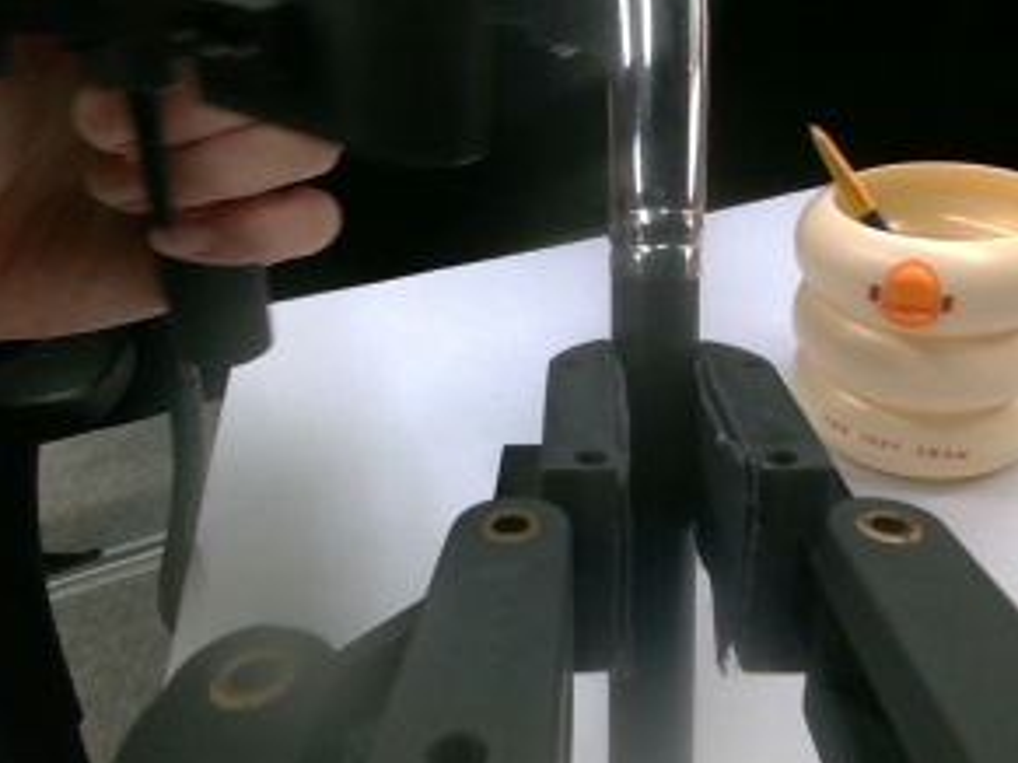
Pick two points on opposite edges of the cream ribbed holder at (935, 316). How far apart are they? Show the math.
Real size ≈ 12.5 cm
Opposite edges: (908, 475), (960, 164)
Size in pixels = √((960 - 908)² + (475 - 164)²) = 315 px
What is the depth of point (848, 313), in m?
0.269
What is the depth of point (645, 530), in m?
0.091
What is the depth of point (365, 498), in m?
0.320
